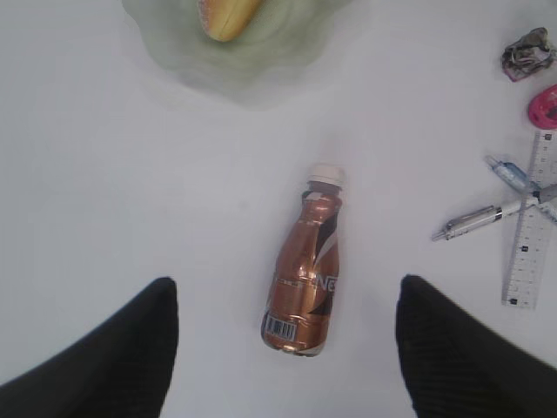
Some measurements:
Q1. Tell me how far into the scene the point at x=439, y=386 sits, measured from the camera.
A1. 9.2 cm.

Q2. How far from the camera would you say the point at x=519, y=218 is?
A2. 39.8 cm.

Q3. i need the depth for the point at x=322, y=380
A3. 40.6 cm.

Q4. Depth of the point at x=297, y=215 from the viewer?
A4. 42.2 cm.

